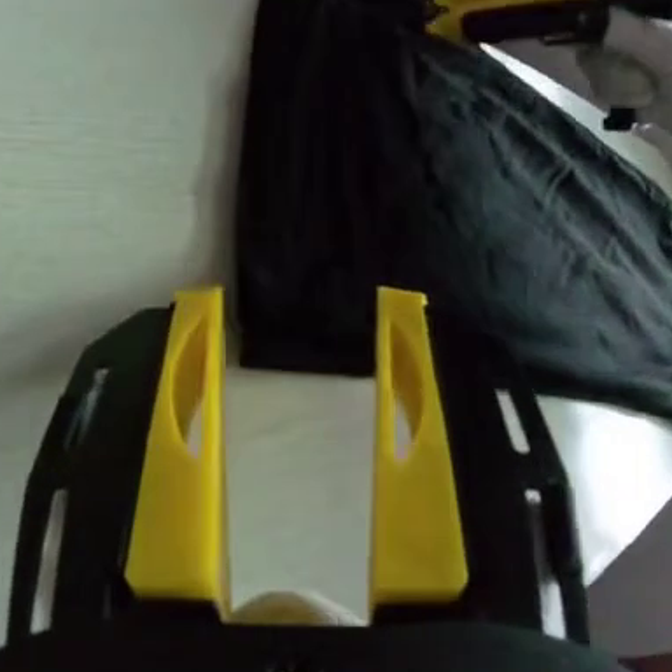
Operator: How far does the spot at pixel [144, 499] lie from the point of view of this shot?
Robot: Approximately 2.9 in.
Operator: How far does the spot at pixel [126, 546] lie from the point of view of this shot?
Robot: Approximately 2.6 in.
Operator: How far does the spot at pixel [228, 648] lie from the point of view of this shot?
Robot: Approximately 2.0 in.
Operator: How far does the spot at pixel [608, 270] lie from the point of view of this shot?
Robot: Approximately 16.1 in.
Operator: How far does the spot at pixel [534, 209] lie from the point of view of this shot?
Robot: Approximately 13.9 in.
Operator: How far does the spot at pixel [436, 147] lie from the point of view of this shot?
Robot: Approximately 11.4 in.
